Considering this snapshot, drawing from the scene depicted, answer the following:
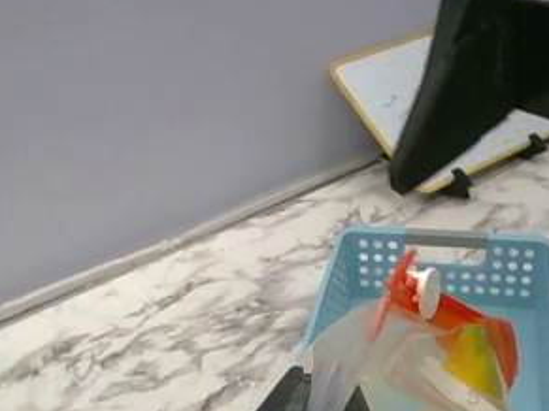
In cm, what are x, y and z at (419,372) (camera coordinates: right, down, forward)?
(4.0, 4.6, 19.6)

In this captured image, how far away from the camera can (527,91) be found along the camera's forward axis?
30.9cm

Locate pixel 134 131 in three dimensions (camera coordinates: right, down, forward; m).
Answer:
(-0.151, -0.079, 0.845)

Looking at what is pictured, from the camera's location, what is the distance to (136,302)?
80.1 centimetres

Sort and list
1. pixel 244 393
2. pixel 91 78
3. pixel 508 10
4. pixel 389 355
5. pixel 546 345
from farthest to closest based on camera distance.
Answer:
pixel 91 78
pixel 244 393
pixel 546 345
pixel 508 10
pixel 389 355

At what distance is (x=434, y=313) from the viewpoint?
216mm

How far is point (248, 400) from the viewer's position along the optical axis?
65.8 cm

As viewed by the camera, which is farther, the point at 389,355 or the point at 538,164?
the point at 538,164

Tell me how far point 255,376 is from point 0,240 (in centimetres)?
31.6

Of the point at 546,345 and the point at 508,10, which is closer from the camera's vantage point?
the point at 508,10

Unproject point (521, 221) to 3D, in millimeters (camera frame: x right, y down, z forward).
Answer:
(295, 19, 862)

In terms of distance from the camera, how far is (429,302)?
0.210m

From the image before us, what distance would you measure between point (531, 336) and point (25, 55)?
1.807 feet

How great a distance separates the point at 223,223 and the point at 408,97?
288 millimetres

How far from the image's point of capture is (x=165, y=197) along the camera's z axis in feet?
2.952

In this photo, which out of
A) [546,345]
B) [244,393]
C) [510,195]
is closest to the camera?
[546,345]

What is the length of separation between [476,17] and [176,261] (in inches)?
24.64

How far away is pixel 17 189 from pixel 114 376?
0.740 feet

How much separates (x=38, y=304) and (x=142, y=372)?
0.182 metres

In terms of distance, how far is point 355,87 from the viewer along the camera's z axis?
37.34 inches

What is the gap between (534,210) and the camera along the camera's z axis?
879 mm

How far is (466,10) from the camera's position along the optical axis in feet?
0.908
